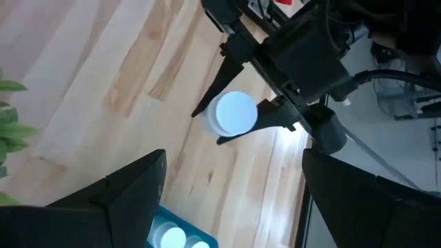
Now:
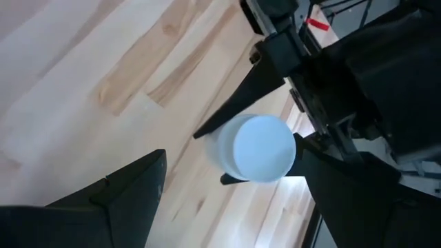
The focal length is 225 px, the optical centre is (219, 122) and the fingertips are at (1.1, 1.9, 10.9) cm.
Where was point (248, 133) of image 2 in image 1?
[225, 105]
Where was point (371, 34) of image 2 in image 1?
[290, 24]
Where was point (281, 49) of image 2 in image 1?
[238, 44]
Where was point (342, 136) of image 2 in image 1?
[291, 94]
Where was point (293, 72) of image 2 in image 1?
[252, 57]
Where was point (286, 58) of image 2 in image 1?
[242, 50]
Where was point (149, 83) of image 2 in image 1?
[148, 84]
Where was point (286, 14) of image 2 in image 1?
[236, 20]
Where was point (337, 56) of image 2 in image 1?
[270, 45]
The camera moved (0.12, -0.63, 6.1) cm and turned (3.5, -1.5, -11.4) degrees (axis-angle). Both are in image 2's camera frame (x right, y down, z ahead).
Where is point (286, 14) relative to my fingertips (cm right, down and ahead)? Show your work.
In image 1: (236, 20)
Lens distortion: small
Without the rotation = (236, 20) rotated by (-3.5, 1.5, 11.4) degrees = (259, 42)
Shift in y = 42 - 14 = 28 px
Pixels from centre = 42 - 122 = -80 px
Depth = (focal length * move down - pixels from centre * move ahead) / shift = (225 * (-0.63) - (-80) * 6.1) / 28 = (-141.75 - (-488)) / 28 = 346.25 / 28 = 12.4 cm
Right of the camera = (x - centre x) * depth / focal length = (286 - 219) * 12.4 / 225 = 3.7 cm
Down from the camera = (y - centre y) * depth / focal length = (14 - 122) * 12.4 / 225 = -6.0 cm
From the fingertips = (right, down, depth) - fingertips = (3.7, -6.0, 12.4) - (1.1, 1.9, 10.9) = (2.6, -7.9, 1.5) cm
Would closing now pinch that exact spot? no
